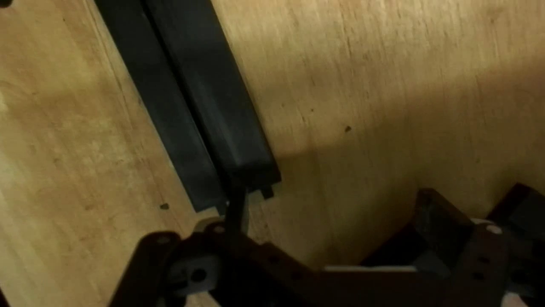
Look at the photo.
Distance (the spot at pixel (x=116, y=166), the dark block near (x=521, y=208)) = 0.285 meters
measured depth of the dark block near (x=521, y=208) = 0.215 meters
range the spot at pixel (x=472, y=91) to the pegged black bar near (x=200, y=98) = 0.182 meters
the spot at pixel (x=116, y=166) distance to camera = 0.224 meters
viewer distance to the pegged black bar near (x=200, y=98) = 0.203 meters
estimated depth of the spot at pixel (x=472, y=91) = 0.211 meters
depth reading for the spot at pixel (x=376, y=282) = 0.090 meters
